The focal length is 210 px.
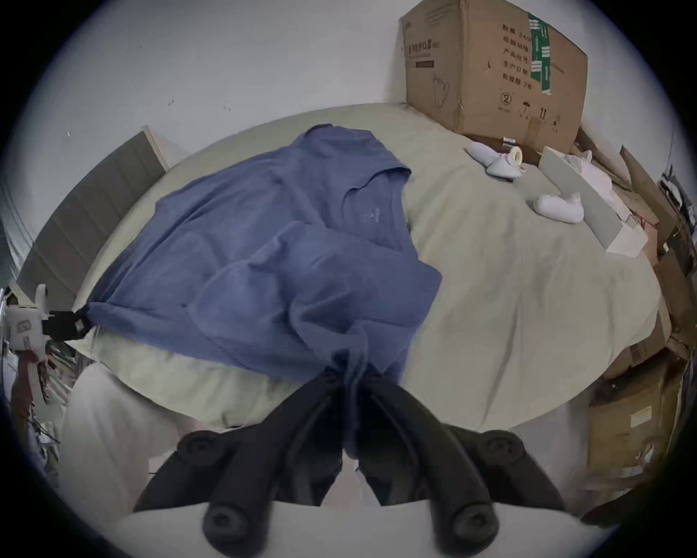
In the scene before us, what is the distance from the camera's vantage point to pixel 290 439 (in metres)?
0.052

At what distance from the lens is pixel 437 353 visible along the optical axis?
139mm

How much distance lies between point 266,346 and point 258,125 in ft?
3.914

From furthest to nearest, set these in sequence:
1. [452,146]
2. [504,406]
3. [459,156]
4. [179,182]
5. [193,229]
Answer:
[179,182] > [452,146] > [459,156] > [193,229] > [504,406]

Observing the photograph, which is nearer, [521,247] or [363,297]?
[363,297]

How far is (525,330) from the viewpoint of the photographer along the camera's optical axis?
133mm

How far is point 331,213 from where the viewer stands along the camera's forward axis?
0.742ft

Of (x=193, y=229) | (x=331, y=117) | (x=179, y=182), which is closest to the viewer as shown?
(x=193, y=229)

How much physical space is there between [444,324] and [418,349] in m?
0.030

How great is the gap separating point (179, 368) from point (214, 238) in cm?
16.3

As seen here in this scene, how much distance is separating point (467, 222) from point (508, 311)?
0.117 metres

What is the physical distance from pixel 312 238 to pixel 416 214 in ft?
0.421

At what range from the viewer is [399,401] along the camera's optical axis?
7.1 cm

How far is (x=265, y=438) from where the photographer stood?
5.0 cm

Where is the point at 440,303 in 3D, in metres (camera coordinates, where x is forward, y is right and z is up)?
(0.161, 0.077, -0.020)

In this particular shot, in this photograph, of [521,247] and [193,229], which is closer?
[521,247]

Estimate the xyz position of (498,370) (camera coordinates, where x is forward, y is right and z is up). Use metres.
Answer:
(0.121, 0.116, -0.069)

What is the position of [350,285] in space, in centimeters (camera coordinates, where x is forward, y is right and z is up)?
(15.8, 0.1, -0.5)

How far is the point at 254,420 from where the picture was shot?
0.123 m

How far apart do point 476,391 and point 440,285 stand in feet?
0.306

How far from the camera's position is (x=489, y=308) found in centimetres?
15.1

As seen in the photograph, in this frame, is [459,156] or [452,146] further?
[452,146]

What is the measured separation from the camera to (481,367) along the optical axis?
125 millimetres
